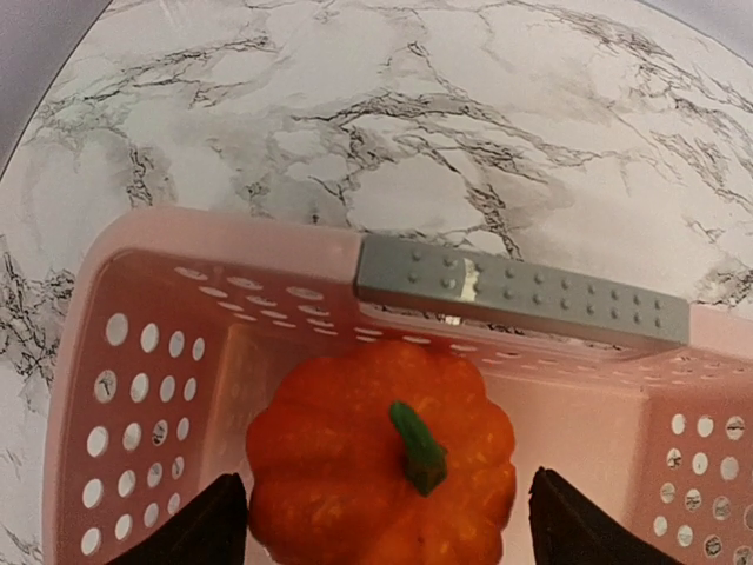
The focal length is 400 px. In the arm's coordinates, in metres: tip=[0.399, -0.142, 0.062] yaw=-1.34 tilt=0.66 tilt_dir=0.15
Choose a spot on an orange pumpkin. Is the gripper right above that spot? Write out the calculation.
Orange pumpkin: at (370, 479)
Where the gripper would land: (387, 497)
Offset right in the image ≈ -0.004 m
Offset up in the image ≈ 0.008 m
Image right, in the arm's axes = (cos(yaw), sin(yaw)) = (cos(-1.34), sin(-1.34)) = (0.229, -0.973)
Image up, in the arm's axes = (-sin(yaw), cos(yaw)) = (0.973, 0.229)
Move = offset right · image right + offset up · image up = -0.004 · (0.229, -0.973) + 0.008 · (0.973, 0.229) = (0.007, 0.006) m
Target = tip + move = (0.399, -0.142) + (0.007, 0.006) = (0.406, -0.136) m
Length of the move = √(0.007² + 0.006²) = 0.009 m
Lined up (within 0.02 m)? 0.009 < 0.02, so yes
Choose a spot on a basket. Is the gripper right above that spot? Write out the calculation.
Basket: at (179, 285)
Where the gripper would land: (387, 497)
Offset right in the image ≈ -0.057 m
Offset up in the image ≈ 0.055 m
Image right, in the arm's axes = (cos(yaw), sin(yaw)) = (cos(-1.34), sin(-1.34)) = (0.229, -0.973)
Image up, in the arm's axes = (-sin(yaw), cos(yaw)) = (0.973, 0.229)
Move = offset right · image right + offset up · image up = -0.057 · (0.229, -0.973) + 0.055 · (0.973, 0.229) = (0.040, 0.068) m
Target = tip + move = (0.399, -0.142) + (0.040, 0.068) = (0.439, -0.074) m
Length of the move = √(0.040² + 0.068²) = 0.079 m
Lined up (within 0.02 m)? 0.079 ≥ 0.02, so no
